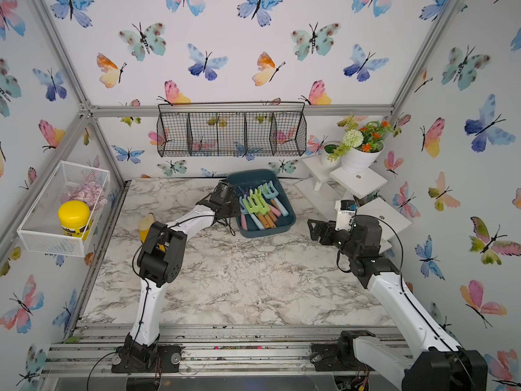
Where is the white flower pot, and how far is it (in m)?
(357, 161), 0.894 m
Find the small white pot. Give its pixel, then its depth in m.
(327, 148), 1.042 m
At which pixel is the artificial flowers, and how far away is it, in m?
(370, 138), 0.843 m
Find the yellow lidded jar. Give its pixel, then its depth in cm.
(74, 214), 64.5 cm
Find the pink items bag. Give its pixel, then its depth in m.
(92, 194), 0.705 m
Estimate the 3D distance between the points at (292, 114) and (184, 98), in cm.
42.5
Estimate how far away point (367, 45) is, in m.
0.809
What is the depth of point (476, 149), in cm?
65.1
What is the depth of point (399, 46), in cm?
80.8
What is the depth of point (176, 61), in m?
0.847
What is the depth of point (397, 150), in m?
0.987
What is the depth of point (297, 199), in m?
1.169
